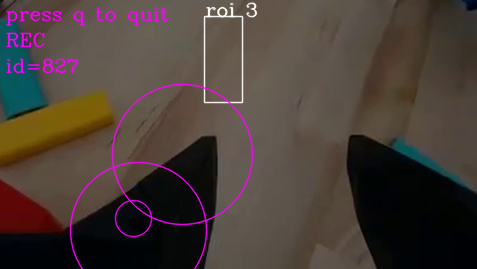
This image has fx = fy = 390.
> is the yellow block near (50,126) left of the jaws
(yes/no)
yes
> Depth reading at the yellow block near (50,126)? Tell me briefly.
In camera coordinates, the yellow block near (50,126) has a depth of 24.5 centimeters.
